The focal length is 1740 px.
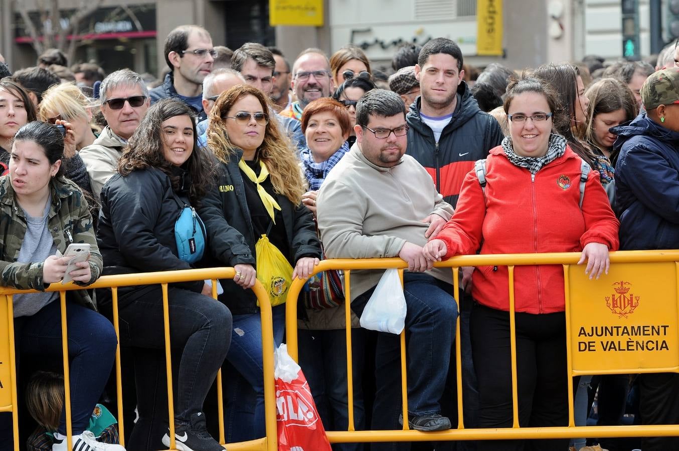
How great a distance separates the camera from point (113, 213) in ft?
30.5

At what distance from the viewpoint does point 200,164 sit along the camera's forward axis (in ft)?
32.4

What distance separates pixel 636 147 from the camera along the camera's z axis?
9484 mm

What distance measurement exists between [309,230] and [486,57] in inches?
1128

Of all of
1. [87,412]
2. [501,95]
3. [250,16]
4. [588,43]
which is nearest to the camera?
[87,412]

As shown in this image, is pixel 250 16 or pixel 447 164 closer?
pixel 447 164

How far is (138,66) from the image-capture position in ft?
149

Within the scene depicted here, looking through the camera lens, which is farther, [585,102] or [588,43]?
[588,43]

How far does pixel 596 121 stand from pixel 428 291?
3.02 m

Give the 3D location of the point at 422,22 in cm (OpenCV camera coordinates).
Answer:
(193, -469, 4031)

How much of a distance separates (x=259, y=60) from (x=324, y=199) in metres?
4.58

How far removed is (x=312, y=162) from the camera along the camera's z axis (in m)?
11.8

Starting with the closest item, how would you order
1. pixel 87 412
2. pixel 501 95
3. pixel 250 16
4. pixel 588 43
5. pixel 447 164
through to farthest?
pixel 87 412 < pixel 447 164 < pixel 501 95 < pixel 588 43 < pixel 250 16

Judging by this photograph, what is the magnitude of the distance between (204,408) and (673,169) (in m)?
3.17

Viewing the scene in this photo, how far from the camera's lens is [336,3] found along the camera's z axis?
4112 cm

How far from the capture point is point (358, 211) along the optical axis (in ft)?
31.9

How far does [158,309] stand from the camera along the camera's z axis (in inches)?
366

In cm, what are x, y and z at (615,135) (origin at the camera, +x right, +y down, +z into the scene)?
(190, -62, 1198)

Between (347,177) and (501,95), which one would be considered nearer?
(347,177)

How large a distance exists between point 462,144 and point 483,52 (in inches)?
956

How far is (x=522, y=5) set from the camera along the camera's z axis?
124 ft

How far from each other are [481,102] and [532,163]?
4719mm

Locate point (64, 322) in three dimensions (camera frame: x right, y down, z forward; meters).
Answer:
(-1.42, 0.50, 8.99)
